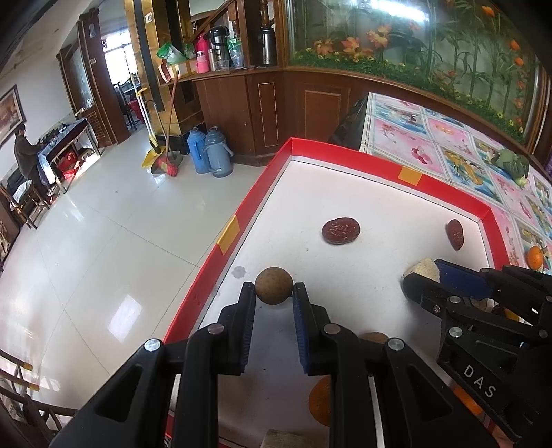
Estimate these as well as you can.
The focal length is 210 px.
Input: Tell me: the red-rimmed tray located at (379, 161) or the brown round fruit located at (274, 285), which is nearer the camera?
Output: The brown round fruit is in front.
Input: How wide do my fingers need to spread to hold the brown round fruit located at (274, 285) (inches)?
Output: About 0.8in across.
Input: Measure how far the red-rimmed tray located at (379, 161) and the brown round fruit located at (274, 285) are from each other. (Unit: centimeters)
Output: Approximately 17.0cm.
